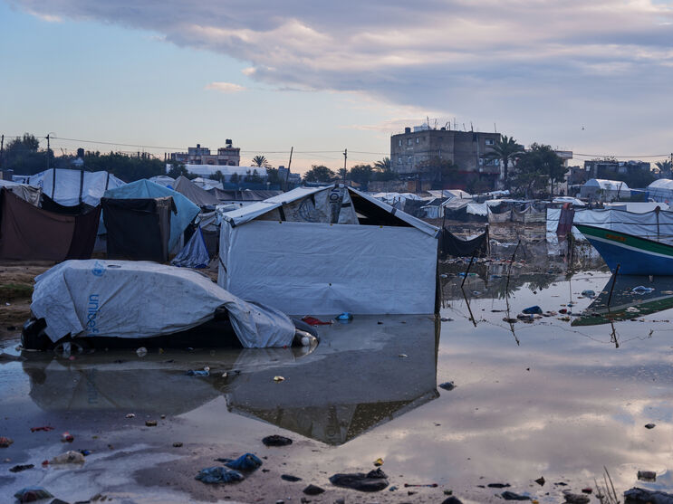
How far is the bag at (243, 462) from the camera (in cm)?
862.1
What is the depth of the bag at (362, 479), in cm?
664.0
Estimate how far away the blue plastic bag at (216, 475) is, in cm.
673.0
